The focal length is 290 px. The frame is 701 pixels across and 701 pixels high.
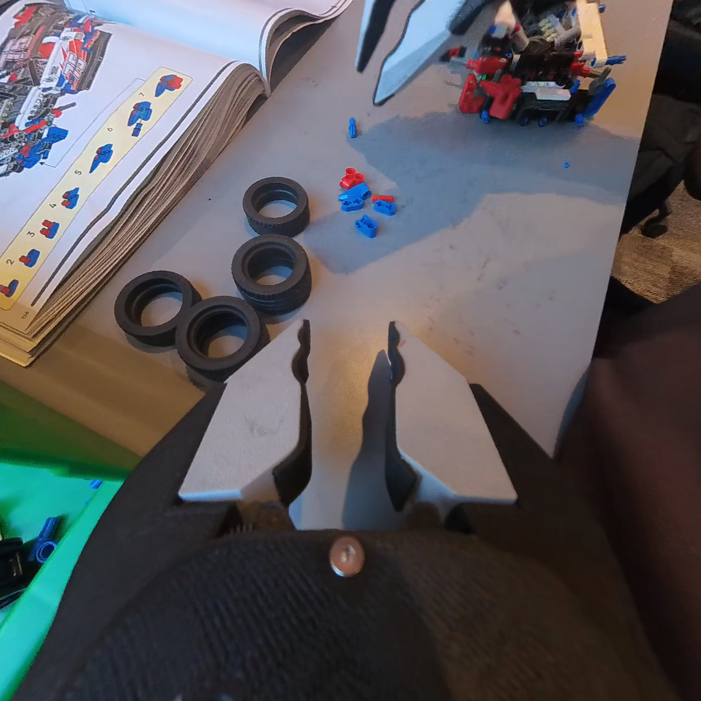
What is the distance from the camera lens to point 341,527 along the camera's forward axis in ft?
0.45

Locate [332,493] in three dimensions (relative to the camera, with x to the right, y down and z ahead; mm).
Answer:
(-9, 70, 144)

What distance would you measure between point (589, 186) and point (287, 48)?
29.6 cm

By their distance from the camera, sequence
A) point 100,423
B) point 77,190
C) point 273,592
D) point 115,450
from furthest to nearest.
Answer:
1. point 77,190
2. point 100,423
3. point 115,450
4. point 273,592

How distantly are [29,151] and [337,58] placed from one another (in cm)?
25.8

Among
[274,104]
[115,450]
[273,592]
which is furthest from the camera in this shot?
[274,104]

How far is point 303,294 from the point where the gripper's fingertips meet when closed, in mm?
39

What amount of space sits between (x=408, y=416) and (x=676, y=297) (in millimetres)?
231

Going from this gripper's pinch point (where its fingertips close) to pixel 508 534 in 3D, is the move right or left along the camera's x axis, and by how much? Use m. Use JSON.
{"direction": "right", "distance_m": 0.030}

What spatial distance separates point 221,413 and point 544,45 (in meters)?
0.36

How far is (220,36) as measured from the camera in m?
0.23

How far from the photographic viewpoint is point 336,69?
270 mm

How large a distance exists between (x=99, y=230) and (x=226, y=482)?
0.18 meters

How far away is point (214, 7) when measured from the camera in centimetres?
23.2

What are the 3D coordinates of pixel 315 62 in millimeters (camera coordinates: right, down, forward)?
(-32, -267, 273)

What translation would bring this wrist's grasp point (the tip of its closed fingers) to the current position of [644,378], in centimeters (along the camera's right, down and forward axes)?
(16.1, 3.0, 0.9)

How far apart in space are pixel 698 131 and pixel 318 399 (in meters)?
1.05

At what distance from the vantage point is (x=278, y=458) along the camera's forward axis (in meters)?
0.07

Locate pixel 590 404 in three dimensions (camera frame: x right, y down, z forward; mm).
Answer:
(134, 30, 164)

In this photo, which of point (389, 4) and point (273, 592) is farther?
point (389, 4)

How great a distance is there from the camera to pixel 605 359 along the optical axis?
0.18 m

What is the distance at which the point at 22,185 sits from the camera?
180 millimetres

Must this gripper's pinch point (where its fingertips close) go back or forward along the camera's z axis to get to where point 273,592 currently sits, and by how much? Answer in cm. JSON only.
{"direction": "back", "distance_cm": 10.7}

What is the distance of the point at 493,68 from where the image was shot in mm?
237

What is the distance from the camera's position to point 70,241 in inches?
6.57

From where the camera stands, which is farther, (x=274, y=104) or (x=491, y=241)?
(x=274, y=104)

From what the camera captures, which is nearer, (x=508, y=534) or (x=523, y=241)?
(x=508, y=534)
